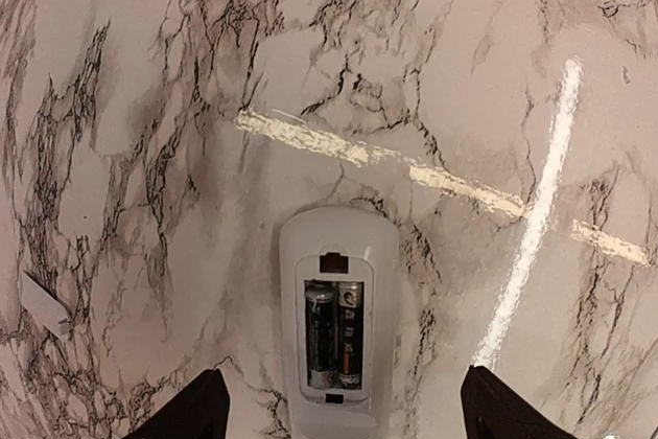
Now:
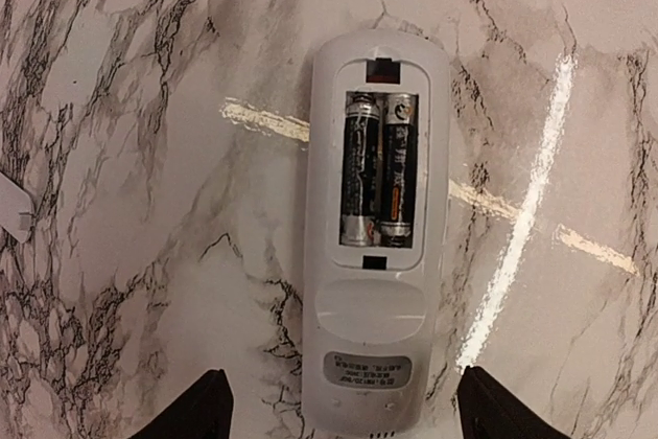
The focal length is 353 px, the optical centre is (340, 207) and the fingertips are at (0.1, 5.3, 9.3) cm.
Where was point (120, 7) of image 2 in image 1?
[110, 151]
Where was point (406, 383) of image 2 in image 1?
out of view
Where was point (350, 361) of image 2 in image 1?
out of view
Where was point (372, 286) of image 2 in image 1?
[333, 413]
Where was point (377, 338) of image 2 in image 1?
out of view
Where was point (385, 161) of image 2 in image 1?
[339, 332]
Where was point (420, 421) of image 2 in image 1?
out of view
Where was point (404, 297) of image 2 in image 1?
[357, 419]
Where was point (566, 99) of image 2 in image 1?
[517, 243]
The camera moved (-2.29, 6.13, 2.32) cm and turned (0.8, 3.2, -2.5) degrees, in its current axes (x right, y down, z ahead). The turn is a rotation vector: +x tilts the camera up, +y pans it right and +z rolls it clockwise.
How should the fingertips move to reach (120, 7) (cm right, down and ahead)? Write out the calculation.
Same point in image 1: (110, 151)
Lens distortion: too large to triangulate
Depth ≈ 12.6 cm
Right of the camera ≈ -10.4 cm
Down from the camera ≈ -9.4 cm
From the fingertips = (right, down, depth) - fingertips = (-10.4, -9.4, 12.6) - (0.1, 5.3, 9.3) = (-10.5, -14.7, 3.3) cm
Between the fingers? no
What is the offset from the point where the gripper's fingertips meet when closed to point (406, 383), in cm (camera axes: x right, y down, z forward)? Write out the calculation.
Same point in image 1: out of view, so can't triangulate
Depth ≈ 10.3 cm
Right of the camera ≈ 2.1 cm
Down from the camera ≈ 5.7 cm
From the fingertips = (right, down, depth) - fingertips = (2.1, 5.7, 10.3) - (0.1, 5.3, 9.3) = (2.0, 0.4, 1.0) cm
Between the fingers? maybe
